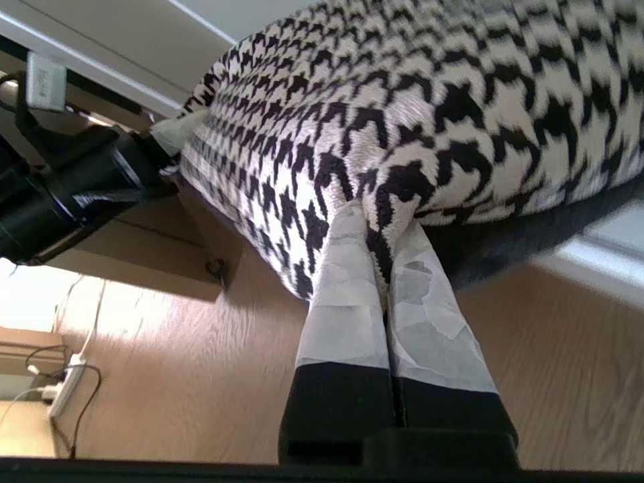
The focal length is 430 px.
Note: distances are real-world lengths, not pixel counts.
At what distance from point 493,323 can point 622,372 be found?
0.392 ft

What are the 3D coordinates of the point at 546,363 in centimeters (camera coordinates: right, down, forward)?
(21.4, 11.6, 40.3)

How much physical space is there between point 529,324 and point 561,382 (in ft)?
0.194

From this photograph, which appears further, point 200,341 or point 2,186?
point 200,341

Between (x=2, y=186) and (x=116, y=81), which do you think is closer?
(x=2, y=186)

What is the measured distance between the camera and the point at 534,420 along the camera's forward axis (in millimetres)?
402

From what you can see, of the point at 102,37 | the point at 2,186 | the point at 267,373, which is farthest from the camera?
the point at 267,373

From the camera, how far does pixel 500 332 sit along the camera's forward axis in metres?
0.441

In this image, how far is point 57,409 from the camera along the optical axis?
4.562 ft

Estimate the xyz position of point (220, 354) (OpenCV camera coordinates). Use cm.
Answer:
(-18.9, 21.2, 81.8)

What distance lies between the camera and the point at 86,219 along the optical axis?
384 mm

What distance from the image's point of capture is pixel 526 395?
0.410 meters

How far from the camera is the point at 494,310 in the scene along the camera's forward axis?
450mm

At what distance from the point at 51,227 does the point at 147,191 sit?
0.084 metres

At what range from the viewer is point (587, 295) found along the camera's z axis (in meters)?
0.394

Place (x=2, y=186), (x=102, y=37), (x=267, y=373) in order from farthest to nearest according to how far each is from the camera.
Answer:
(x=267, y=373), (x=102, y=37), (x=2, y=186)

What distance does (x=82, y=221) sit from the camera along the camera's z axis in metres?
0.383

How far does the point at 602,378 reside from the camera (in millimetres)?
370

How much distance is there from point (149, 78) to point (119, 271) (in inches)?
14.45

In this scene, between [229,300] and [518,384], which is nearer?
[518,384]

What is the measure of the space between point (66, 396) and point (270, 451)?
1.028 metres

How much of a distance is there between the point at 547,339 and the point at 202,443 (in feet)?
2.092

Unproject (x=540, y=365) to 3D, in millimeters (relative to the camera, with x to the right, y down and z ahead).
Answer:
(210, 119, 407)
